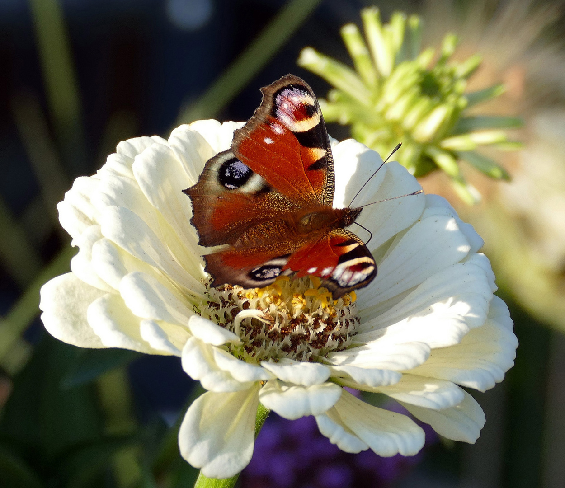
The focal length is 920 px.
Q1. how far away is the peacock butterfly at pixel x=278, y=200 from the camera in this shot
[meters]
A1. 0.191 meters.

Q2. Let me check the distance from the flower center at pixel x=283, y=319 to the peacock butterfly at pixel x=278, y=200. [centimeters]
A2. It comes to 2.6 centimeters.

